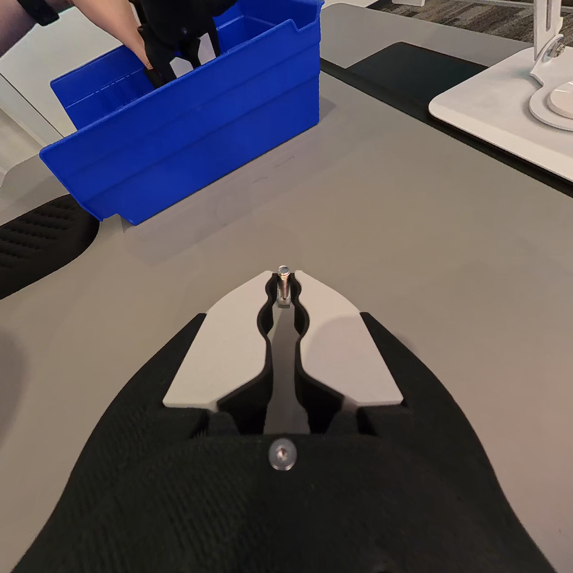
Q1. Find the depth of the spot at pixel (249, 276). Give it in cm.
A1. 22 cm or so.

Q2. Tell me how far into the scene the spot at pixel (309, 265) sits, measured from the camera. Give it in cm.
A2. Somewhere near 21 cm.

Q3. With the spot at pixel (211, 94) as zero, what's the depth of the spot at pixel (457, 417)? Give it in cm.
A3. Something like -16 cm.

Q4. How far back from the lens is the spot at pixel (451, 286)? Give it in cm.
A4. It's 17 cm away.

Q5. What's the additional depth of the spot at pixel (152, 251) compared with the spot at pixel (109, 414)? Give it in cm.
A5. 20 cm behind.

